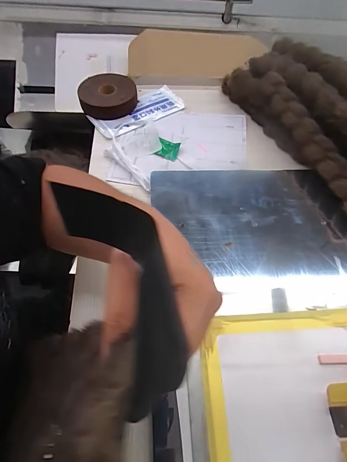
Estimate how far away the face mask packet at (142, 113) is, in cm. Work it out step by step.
Endpoints: (96, 129), (178, 96)
Physical span ~ 19.9 cm
Span in pixels = sqrt((178 - 96)**2 + (129 - 96)**2) = 88 px
Focal length ~ 280 px
Depth = focal length * physical span / span in pixels = 280 * 19.9 / 88 = 63.3 cm
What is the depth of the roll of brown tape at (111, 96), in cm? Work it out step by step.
Endpoints: (78, 96), (137, 96)
Physical span ~ 13.6 cm
Span in pixels = 137 - 78 = 59 px
Depth = focal length * physical span / span in pixels = 280 * 13.6 / 59 = 64.5 cm
